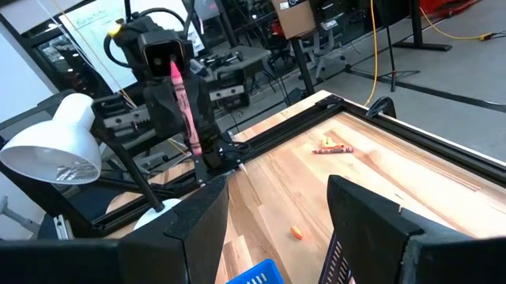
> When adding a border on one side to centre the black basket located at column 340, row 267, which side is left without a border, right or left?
Left.
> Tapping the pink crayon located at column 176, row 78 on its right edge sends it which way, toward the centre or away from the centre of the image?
Away from the centre.
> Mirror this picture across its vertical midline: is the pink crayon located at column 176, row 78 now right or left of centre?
Right.
